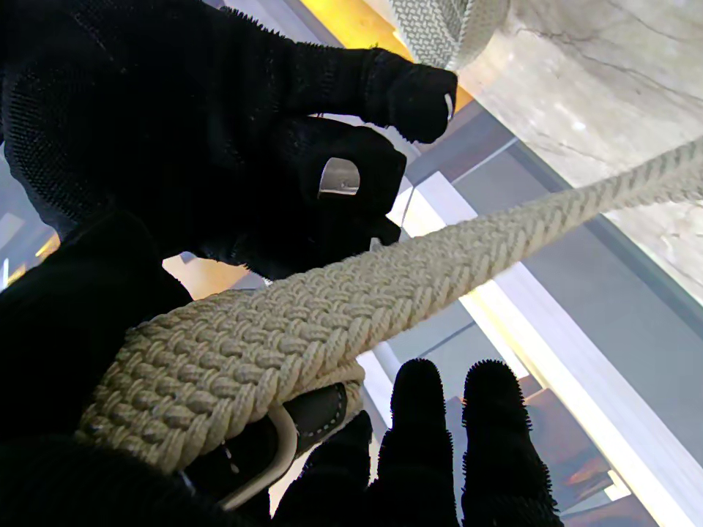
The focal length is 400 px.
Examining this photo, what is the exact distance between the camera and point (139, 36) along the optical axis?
115mm

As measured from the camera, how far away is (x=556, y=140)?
37.5 cm

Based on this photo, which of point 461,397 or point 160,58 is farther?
point 461,397

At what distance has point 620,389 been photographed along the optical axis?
355 mm

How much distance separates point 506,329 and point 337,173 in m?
0.33

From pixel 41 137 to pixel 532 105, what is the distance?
367 mm

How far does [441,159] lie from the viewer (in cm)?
48.2

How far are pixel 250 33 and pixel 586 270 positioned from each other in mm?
374

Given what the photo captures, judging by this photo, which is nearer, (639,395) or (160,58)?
(160,58)

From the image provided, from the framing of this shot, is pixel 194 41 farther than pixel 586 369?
No

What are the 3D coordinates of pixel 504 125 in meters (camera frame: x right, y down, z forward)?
(0.168, -0.152, 0.466)

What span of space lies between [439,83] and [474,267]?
0.190ft

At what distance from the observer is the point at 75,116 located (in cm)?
11.2

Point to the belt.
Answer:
(239, 352)

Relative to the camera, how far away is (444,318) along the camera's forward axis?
1.379 ft

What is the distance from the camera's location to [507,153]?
18.09 inches

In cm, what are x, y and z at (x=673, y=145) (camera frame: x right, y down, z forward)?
(17.9, -6.6, 24.1)

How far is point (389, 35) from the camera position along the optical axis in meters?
0.56
